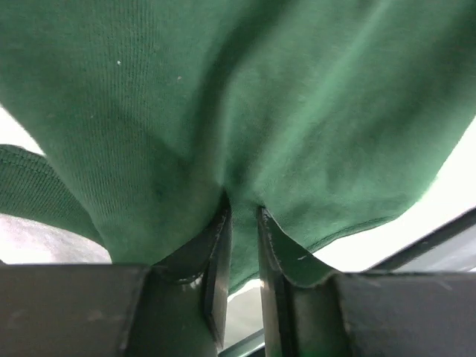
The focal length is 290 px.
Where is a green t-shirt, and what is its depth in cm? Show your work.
Position in the image: (323, 111)
Edges: (39, 145), (454, 145)
Size in the image = 454 − 39 = 415 px
True size ≈ 18.7 cm
Distance from the camera = focal length × true size ÷ size in the image = 290 × 18.7 ÷ 415 = 13.1 cm
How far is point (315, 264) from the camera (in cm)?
7.9
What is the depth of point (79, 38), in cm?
8.4
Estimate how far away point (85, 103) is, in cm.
9.6
